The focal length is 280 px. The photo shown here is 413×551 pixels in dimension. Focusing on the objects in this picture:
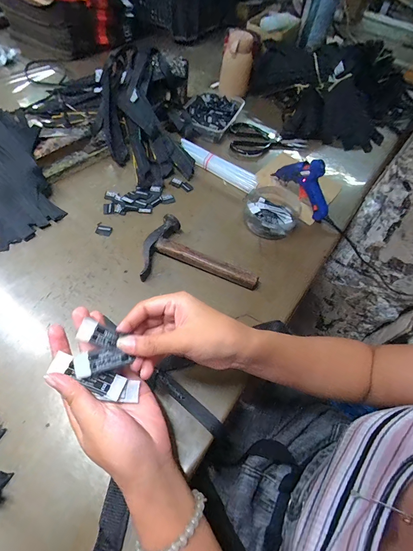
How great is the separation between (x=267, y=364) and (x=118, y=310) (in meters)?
0.220

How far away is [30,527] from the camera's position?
27.0cm

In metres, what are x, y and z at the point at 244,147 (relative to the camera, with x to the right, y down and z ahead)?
(0.088, -0.291, 0.641)

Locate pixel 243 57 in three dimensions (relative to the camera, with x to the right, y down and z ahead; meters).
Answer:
(0.092, -0.541, 0.699)

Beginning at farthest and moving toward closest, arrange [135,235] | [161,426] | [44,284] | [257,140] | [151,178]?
[257,140] → [151,178] → [135,235] → [44,284] → [161,426]

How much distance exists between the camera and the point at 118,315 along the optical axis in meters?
0.395

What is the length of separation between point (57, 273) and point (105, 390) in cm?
23.8

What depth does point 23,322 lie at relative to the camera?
1.222ft

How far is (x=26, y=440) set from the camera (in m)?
0.304

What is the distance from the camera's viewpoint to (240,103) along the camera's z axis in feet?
2.274

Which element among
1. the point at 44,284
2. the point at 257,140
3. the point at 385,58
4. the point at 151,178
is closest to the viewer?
the point at 44,284

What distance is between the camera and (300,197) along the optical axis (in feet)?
1.791

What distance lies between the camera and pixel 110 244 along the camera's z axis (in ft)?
1.514

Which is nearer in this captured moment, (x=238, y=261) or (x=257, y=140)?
(x=238, y=261)

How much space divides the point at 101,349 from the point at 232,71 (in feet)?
2.596

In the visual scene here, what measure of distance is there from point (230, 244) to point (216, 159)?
0.197m

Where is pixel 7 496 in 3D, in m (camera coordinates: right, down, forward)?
(-0.196, 0.218, 0.278)

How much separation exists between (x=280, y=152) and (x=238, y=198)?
0.612 ft

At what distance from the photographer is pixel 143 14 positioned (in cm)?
101.6

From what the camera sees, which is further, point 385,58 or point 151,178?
point 385,58

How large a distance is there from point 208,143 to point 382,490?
655 mm

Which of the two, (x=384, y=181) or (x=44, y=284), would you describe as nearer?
(x=44, y=284)

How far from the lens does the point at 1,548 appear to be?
0.259m
